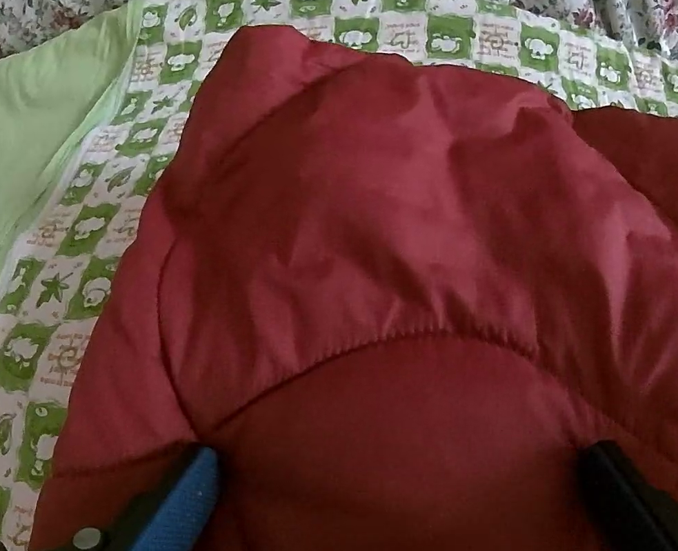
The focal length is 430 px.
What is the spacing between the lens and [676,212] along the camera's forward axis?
0.380 ft

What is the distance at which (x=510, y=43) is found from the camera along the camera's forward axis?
30.9 centimetres

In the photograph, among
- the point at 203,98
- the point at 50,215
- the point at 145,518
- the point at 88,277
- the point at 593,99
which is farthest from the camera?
the point at 593,99

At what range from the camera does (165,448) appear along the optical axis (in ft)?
0.32

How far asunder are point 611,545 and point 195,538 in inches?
3.82

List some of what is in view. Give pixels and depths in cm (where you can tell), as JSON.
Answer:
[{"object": "green-and-white patterned sheet", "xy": [78, 231], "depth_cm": 25.1}, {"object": "red quilted padded garment", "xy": [437, 258]}]

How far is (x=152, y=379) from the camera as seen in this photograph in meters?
0.10

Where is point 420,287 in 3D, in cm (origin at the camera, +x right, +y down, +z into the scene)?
(1.9, 0.3, 10.0)

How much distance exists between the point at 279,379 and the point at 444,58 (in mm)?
319

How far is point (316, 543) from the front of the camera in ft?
0.27

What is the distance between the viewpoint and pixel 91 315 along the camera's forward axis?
20.8 cm

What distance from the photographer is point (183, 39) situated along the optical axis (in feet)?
1.11

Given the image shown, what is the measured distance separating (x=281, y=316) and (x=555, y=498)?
7.9 centimetres

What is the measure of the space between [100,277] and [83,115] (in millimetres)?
217

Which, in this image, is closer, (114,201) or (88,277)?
(88,277)

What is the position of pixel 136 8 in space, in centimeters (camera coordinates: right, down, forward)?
(-21.4, -27.3, 33.3)

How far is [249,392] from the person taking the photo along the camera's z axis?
99 mm

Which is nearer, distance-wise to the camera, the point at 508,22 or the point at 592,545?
the point at 592,545
